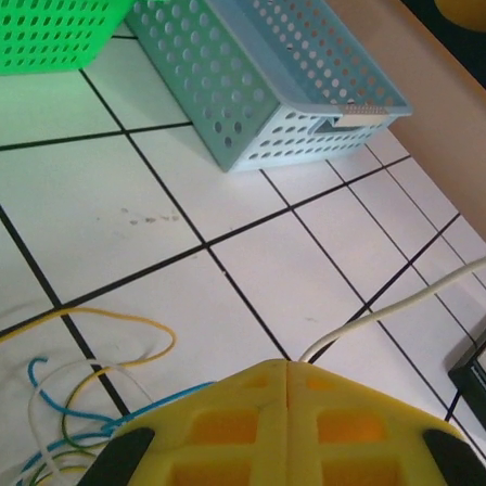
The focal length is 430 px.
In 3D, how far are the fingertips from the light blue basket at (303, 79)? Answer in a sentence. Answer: It measures 17.6 inches.
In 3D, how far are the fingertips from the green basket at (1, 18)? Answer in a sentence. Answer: It measures 9.2 inches.
